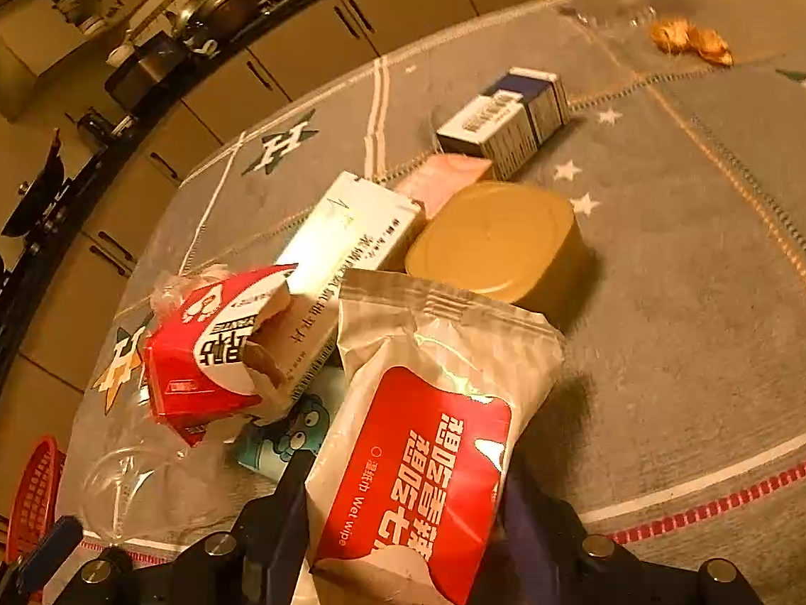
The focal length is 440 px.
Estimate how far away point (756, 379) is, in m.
0.117
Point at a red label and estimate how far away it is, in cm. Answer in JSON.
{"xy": [421, 476], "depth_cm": 10.3}
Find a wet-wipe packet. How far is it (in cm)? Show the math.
Position in the image: (449, 371)
Edges: (318, 455), (497, 505)
Size in the image = √((497 − 318)² + (505 − 455)²) = 186 px
True size ≈ 4.6 cm
Depth = focal length × true size ÷ size in the image = 440 × 4.6 ÷ 186 = 10.9 cm
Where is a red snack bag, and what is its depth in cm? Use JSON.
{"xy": [208, 371], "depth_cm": 15.4}
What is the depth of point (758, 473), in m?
0.103
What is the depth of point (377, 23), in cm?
111.4
